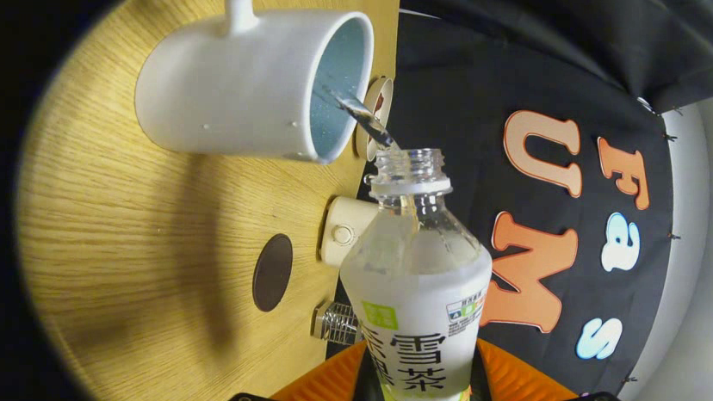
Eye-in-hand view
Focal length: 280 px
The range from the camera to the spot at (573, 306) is 61.0 cm.
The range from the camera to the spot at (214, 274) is 21.3 cm.
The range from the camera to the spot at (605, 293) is 61.0 cm.
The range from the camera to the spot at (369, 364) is 11.6 cm.
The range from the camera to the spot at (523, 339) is 60.4 cm.
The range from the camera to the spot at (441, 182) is 9.2 cm.
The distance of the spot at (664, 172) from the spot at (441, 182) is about 147.4 cm.
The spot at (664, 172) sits 69.4 cm from the camera.
